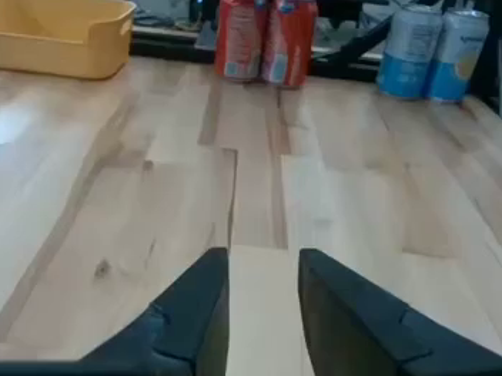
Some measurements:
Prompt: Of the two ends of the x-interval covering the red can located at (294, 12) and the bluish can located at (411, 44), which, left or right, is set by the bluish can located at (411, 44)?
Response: right

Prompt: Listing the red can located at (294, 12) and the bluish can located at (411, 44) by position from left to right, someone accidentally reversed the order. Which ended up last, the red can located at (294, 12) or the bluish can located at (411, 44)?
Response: the red can

